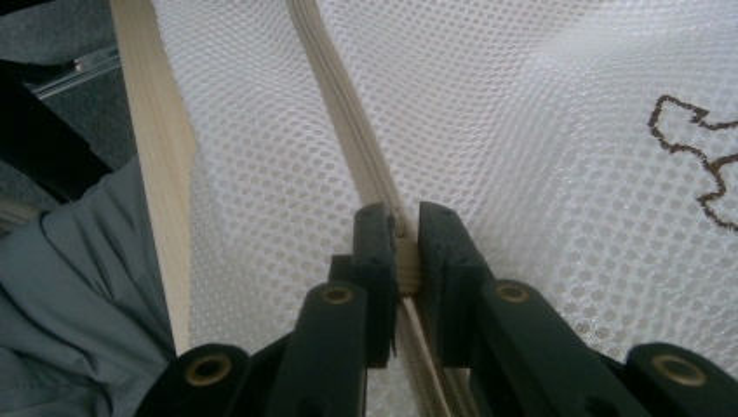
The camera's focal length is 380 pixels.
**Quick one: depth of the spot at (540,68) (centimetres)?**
Roughly 14 cm from the viewpoint.

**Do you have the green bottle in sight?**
no

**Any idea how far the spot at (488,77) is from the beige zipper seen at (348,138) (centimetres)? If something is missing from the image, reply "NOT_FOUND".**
Close to 7 cm.

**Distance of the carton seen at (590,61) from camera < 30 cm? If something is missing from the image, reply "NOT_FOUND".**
NOT_FOUND

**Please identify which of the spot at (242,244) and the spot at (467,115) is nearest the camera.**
Closer: the spot at (242,244)

